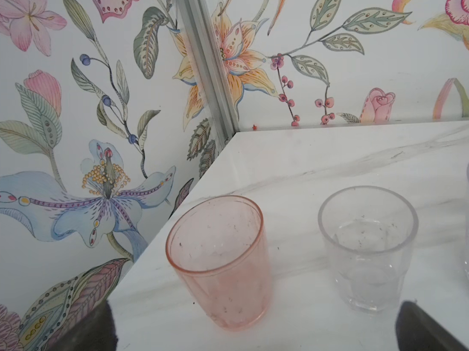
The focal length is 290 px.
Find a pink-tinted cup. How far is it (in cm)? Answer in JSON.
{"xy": [239, 283], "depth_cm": 19.5}
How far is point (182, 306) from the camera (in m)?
0.259
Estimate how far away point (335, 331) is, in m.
0.211
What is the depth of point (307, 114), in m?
0.529
